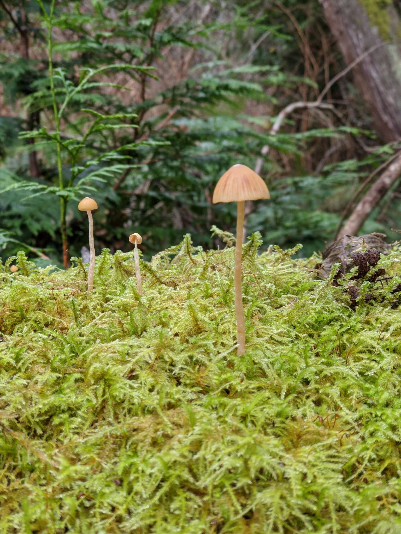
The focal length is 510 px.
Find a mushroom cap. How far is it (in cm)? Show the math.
Pixel: (240, 186)
Endpoints: (214, 188), (265, 183)
Span in pixels = √((265 - 214)² + (188 - 183)²) = 51 px
Actual span ≈ 1.7 cm
Depth = focal length × actual span / span in pixels = 510 × 1.7 / 51 = 17.0 cm
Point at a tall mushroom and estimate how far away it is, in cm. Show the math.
Pixel: (238, 194)
Endpoints: (238, 163), (238, 355)
Span in pixels = 355 - 163 = 192 px
Actual span ≈ 6.3 cm
Depth = focal length × actual span / span in pixels = 510 × 6.3 / 192 = 16.7 cm
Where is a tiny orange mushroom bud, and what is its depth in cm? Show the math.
Pixel: (87, 208)
Endpoints: (87, 196), (92, 289)
Span in pixels = √((92 - 87)² + (289 - 196)²) = 93 px
Actual span ≈ 4.1 cm
Depth = focal length × actual span / span in pixels = 510 × 4.1 / 93 = 22.5 cm
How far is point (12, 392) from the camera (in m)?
0.171
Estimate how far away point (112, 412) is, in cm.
16.7
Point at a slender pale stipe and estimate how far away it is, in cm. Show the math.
Pixel: (239, 280)
Endpoints: (239, 202), (239, 355)
Span in pixels = 355 - 202 = 153 px
Actual span ≈ 5.4 cm
Depth = focal length × actual span / span in pixels = 510 × 5.4 / 153 = 18.0 cm
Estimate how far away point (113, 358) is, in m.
0.183
